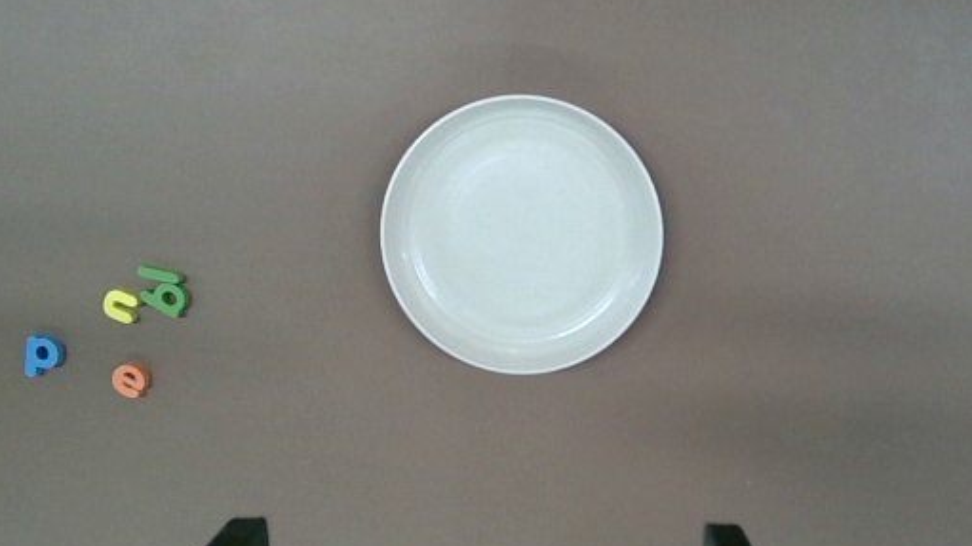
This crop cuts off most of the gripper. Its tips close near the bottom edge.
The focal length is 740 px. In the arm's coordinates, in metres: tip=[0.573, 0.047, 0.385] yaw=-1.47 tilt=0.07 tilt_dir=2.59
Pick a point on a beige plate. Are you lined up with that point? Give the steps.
Beige plate: pixel (522, 236)
Spot straight below the gripper: (544, 262)
Gap right in the image ≈ -0.016 m
Gap up in the image ≈ 0.020 m
Image right, in the arm's axes = (cos(yaw), sin(yaw)) = (cos(-1.47), sin(-1.47)) = (0.101, -0.995)
Image up, in the arm's axes = (-sin(yaw), cos(yaw)) = (0.995, 0.101)
Move = gap right * image right + gap up * image up = -0.016 * (0.101, -0.995) + 0.020 * (0.995, 0.101) = (0.018, 0.018) m
New position = tip + move = (0.573, 0.047) + (0.018, 0.018) = (0.591, 0.065) m
Distance to move = sqrt(0.018^2 + 0.018^2) = 0.025 m
Lined up (within 0.02 m)? 0.025 >= 0.02, so no
